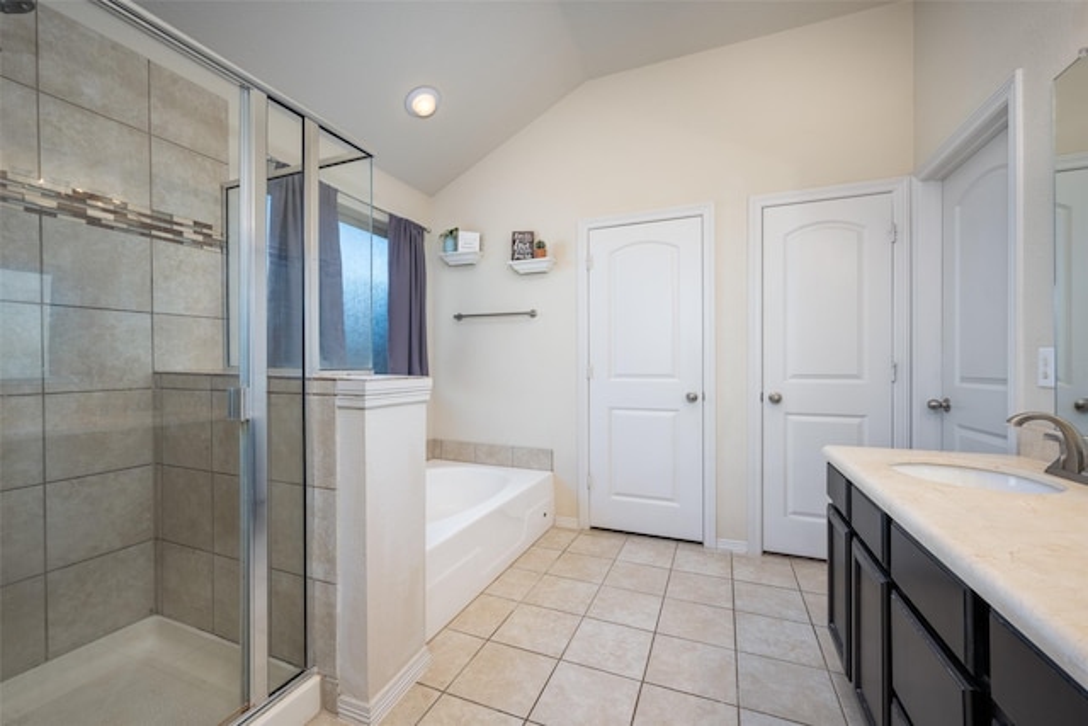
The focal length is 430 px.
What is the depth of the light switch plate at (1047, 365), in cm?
133.0
